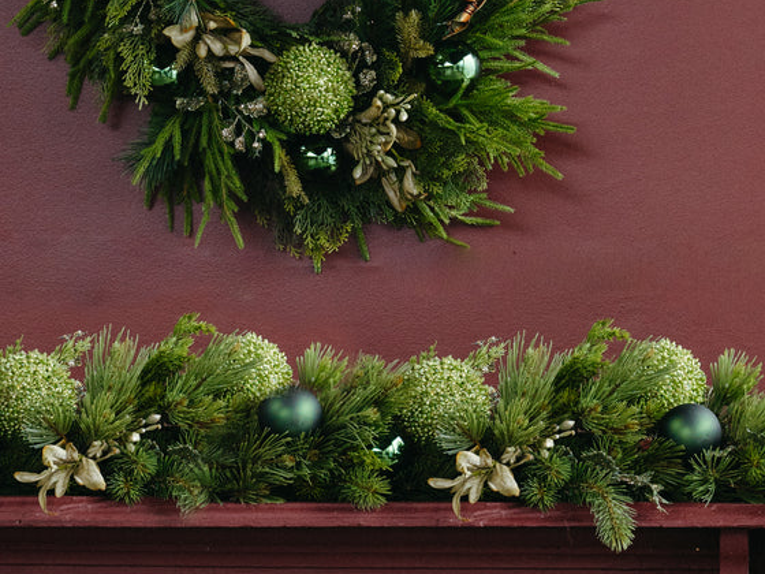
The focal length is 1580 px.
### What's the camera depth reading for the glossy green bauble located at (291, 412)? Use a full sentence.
The camera is separated from the glossy green bauble located at (291, 412) by 1.72 metres.

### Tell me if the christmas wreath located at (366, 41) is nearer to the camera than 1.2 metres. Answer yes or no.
no

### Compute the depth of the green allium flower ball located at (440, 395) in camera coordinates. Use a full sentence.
The camera sees the green allium flower ball located at (440, 395) at a depth of 1.79 metres.

